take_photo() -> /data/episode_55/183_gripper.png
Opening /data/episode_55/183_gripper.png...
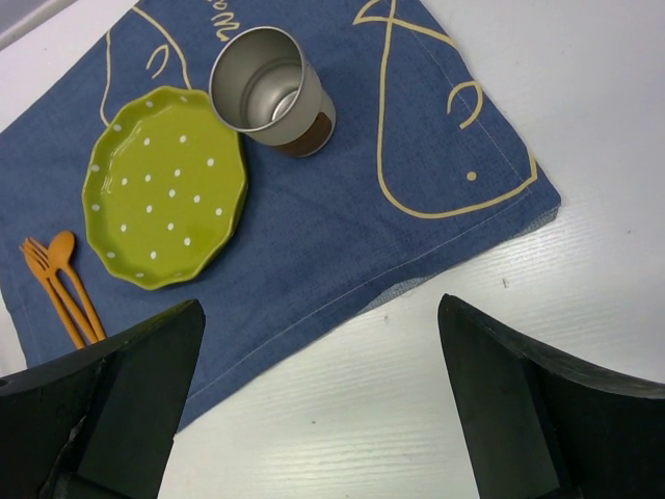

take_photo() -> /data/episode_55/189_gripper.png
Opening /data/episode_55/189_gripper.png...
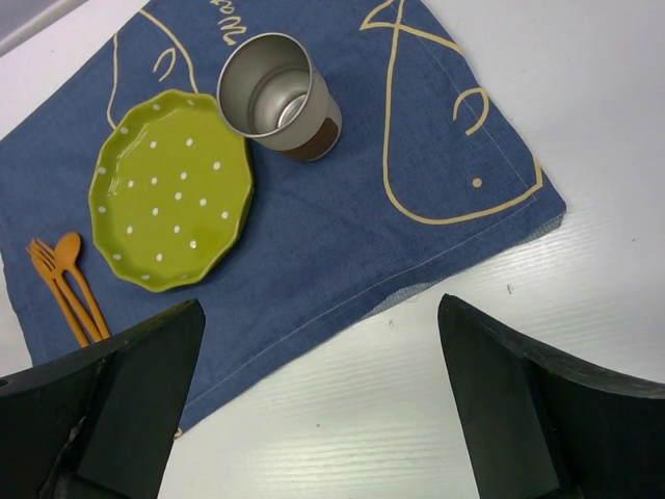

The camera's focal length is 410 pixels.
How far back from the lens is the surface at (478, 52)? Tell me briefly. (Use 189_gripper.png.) 319 mm, roughly.
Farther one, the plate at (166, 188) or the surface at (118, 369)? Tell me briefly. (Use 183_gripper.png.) The plate at (166, 188) sits farther back.
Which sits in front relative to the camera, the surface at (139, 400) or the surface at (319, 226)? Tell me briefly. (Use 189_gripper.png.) The surface at (139, 400) sits closer.
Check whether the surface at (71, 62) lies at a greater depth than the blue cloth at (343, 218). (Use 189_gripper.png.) yes
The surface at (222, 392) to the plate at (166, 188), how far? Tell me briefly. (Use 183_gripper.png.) 201 mm or so.
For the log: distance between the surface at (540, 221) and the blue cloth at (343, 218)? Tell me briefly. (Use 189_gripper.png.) That's roughly 148 mm.
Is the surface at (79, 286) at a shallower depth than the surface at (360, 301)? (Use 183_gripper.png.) no
